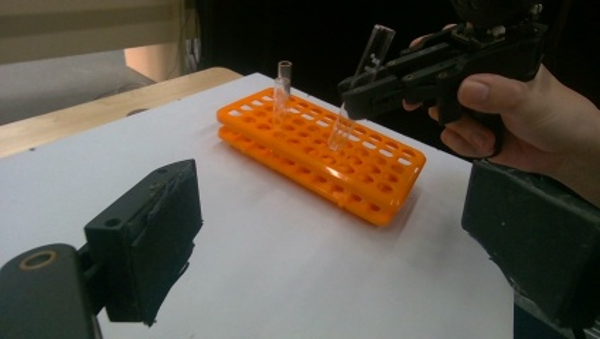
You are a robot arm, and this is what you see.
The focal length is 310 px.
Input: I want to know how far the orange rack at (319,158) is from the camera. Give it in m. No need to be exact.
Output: ~0.33 m
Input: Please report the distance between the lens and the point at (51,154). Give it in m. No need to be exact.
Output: ~0.34 m
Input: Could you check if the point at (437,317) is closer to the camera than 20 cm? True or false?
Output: false
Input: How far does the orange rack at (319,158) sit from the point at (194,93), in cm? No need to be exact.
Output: ~32 cm
